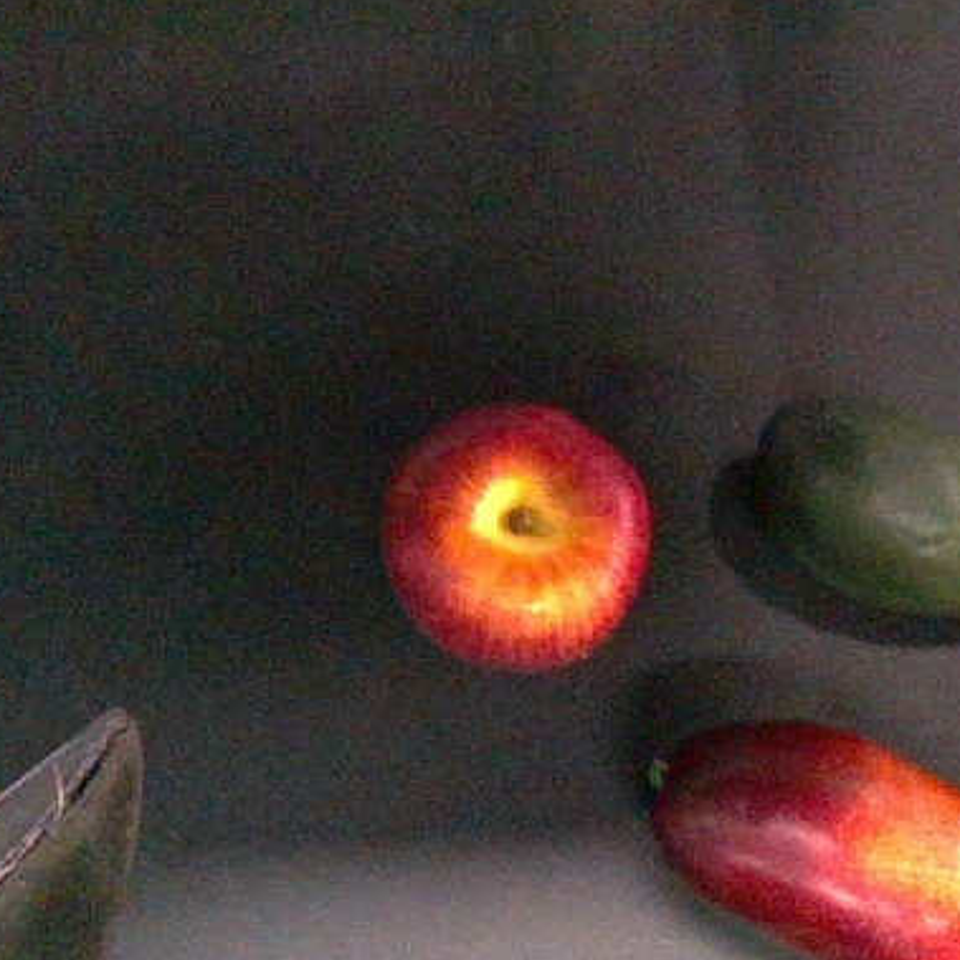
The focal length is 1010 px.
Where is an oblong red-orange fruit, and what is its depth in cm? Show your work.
Pixel: (839, 859)
Endpoints: (801, 950), (905, 761)
Apparent size = √((905 - 801)² + (950 - 761)²) = 216 px
Actual size ≈ 5.8 cm
Depth = focal length · actual size / apparent size = 1010 · 5.8 / 216 = 27.1 cm
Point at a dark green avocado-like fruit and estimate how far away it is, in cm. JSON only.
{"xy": [905, 512], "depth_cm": 30.0}
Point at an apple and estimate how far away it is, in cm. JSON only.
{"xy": [515, 533], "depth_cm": 29.0}
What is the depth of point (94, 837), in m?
0.087
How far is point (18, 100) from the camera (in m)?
0.420
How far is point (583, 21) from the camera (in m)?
0.420
